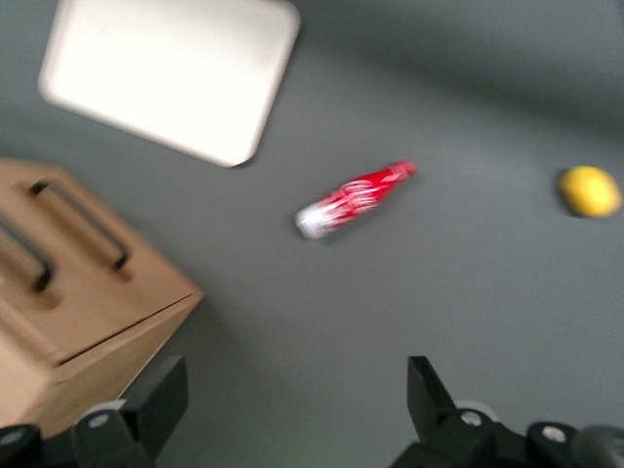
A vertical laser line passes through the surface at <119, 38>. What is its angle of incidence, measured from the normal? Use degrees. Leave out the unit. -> 0
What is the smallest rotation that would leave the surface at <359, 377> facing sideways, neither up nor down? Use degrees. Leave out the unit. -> 90
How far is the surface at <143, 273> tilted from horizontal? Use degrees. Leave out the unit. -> 89
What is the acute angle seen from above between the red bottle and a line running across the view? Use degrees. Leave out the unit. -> 31
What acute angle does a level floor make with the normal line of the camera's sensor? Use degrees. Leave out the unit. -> 83
